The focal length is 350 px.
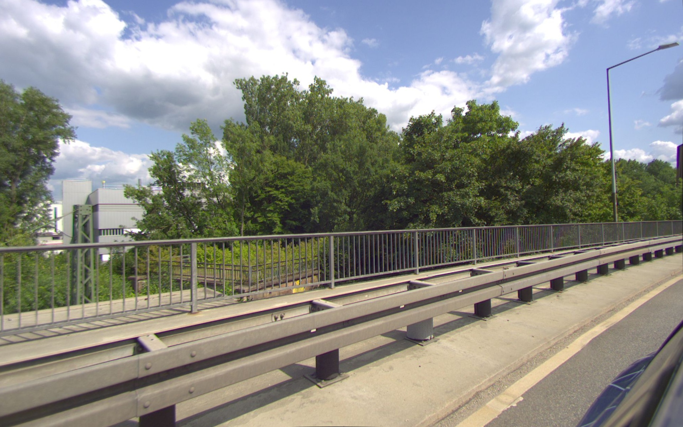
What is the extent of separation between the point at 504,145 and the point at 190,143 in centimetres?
2693

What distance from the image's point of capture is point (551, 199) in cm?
1876

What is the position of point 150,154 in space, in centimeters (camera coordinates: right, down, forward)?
(-1713, -487, 3246)

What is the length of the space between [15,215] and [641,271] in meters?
93.5

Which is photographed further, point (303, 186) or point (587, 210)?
point (303, 186)

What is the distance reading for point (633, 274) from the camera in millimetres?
7872

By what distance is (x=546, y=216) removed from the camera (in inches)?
713

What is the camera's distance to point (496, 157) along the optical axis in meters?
19.5

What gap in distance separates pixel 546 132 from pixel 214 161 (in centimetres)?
2723

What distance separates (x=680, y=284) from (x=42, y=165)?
96419 mm

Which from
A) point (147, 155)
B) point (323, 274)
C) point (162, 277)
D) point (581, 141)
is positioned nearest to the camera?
point (581, 141)

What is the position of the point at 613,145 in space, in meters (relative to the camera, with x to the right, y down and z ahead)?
(13.56, -3.00, 17.31)

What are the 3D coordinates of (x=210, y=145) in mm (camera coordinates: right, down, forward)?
(-11811, -5741, 32905)

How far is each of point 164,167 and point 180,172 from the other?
213 centimetres

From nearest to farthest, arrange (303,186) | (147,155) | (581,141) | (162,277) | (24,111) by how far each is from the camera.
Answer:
(581,141), (162,277), (147,155), (303,186), (24,111)

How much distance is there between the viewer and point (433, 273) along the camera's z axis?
18487 millimetres

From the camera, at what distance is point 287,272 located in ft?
74.3

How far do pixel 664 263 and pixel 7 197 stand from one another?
93.8m

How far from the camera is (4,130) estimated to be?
6955cm

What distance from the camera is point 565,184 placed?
64.6 ft

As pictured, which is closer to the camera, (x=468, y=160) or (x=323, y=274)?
(x=468, y=160)

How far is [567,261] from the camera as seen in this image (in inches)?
228
